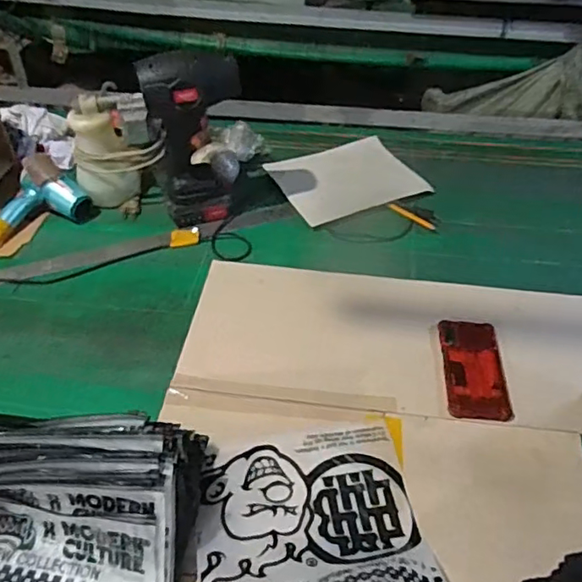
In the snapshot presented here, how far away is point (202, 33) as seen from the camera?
6.061 feet

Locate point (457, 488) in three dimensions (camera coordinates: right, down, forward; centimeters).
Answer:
(19.7, 23.4, 67.8)

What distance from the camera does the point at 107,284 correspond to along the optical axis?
0.94m

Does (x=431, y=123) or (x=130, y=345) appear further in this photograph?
(x=431, y=123)

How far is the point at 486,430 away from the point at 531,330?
19.2 centimetres

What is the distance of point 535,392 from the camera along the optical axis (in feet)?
2.49

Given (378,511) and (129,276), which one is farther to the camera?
(129,276)

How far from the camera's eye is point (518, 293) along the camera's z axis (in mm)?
897

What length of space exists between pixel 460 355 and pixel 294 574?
1.242 feet

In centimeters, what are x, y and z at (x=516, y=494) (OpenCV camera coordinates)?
(26.6, 24.0, 67.4)

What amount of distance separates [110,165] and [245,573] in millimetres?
744

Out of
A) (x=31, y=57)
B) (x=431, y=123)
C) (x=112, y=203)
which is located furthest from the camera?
(x=31, y=57)

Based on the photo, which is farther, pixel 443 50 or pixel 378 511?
pixel 443 50

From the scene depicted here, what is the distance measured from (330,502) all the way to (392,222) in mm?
537

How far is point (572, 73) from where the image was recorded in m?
1.62

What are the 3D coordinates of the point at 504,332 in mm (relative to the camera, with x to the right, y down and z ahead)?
(310, 61, 831)

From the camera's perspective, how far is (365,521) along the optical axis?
646 millimetres

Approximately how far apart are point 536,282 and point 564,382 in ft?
0.74

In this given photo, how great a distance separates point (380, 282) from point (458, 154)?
1.604ft

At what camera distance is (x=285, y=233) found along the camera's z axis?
1.01 metres

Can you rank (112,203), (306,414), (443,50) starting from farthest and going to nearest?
1. (443,50)
2. (112,203)
3. (306,414)

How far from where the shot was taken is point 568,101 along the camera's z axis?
5.383ft

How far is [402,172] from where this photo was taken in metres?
1.12
